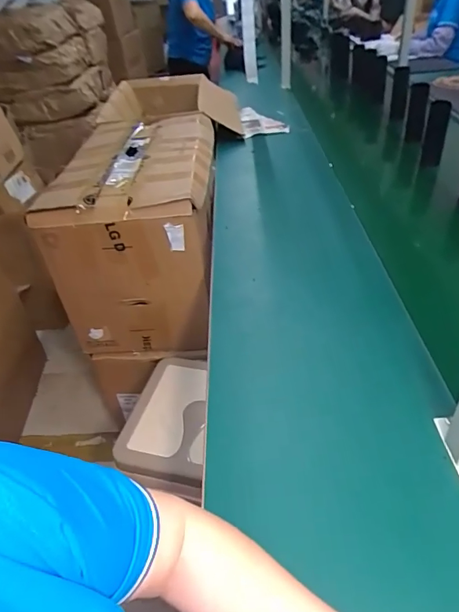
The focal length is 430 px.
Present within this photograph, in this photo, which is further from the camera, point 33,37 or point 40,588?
point 33,37

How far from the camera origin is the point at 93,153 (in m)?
1.261

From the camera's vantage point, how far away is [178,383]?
1009mm

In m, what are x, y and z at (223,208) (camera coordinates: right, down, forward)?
(-0.015, -0.258, 1.146)

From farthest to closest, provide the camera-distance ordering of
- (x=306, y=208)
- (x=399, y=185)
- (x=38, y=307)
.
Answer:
1. (x=38, y=307)
2. (x=399, y=185)
3. (x=306, y=208)

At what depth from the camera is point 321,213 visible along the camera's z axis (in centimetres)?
103.1

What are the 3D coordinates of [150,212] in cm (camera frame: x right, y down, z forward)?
(-16.9, -20.0, 92.0)

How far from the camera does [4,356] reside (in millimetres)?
1930

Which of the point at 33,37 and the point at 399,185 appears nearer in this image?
the point at 399,185

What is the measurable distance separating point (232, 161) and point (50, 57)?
152.8 cm

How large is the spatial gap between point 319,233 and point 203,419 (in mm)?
494

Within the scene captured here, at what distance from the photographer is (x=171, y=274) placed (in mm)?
1012

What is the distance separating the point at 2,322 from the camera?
6.159ft

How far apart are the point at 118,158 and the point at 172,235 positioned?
1.160 feet

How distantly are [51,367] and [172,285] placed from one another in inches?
45.67

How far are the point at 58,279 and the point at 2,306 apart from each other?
3.146ft

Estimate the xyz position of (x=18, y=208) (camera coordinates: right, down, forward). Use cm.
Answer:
(-81.8, -37.7, 167.5)

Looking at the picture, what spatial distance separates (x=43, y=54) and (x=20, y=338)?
58.23 inches

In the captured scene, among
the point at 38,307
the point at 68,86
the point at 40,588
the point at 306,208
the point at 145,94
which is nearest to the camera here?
the point at 40,588

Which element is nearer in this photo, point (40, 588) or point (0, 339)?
point (40, 588)

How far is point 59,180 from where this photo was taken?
1.096 m

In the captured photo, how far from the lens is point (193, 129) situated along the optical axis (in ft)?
4.197

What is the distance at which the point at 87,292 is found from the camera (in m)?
1.055
